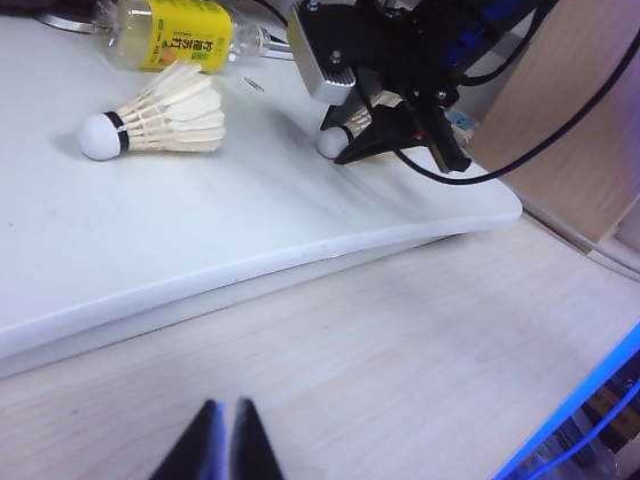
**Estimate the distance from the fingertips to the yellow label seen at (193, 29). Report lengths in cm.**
Around 40.7 centimeters

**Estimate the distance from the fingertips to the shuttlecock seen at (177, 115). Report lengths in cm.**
Around 25.6 centimeters

